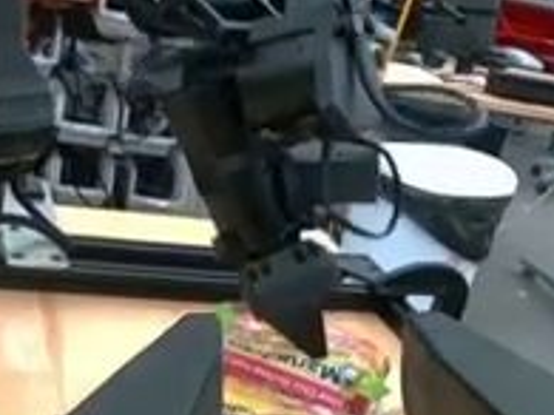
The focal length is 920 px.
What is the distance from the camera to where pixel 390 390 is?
588 mm

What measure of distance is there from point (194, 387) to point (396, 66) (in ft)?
8.167

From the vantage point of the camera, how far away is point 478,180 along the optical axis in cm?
232.2

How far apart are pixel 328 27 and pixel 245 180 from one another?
104mm

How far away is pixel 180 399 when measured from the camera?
0.080 m

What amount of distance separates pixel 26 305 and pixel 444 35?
2.325 metres

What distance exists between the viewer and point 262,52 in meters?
0.512

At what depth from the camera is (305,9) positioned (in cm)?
50.3

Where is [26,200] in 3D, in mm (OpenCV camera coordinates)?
(-201, -6, 726)

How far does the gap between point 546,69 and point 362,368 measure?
2.587m

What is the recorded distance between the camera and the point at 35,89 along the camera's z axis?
66.3 cm

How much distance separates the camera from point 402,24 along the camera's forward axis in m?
2.579

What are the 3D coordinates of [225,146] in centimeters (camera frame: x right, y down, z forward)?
(-3.1, -3.6, 54.3)

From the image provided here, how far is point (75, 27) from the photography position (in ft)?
7.154

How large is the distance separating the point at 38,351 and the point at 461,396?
0.573m

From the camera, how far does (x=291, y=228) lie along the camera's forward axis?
55.1 centimetres

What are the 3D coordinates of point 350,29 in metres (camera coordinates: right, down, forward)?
(0.040, -0.100, 0.517)
